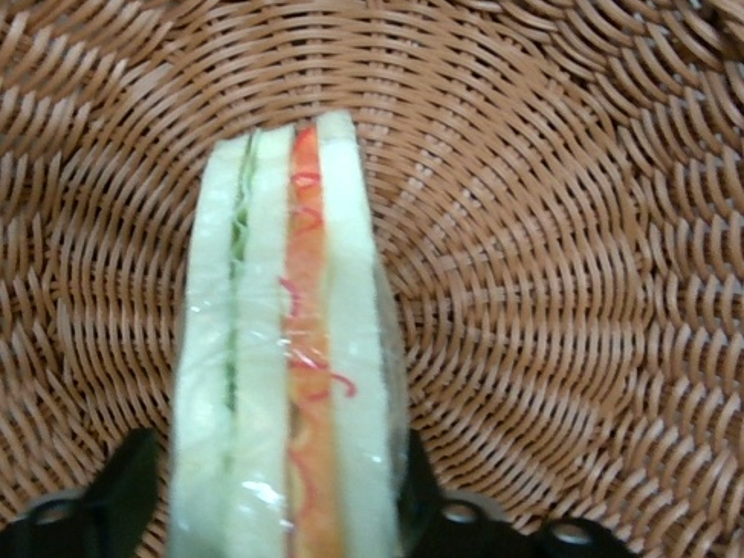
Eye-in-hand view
(1) how much do i slide the jaws over and up or down so they're lined up on the sandwich seen at (289, 332)
Solution: The lateral and vertical move bringing the gripper in line with the sandwich seen at (289, 332) is 0 centimetres right and 4 centimetres up.
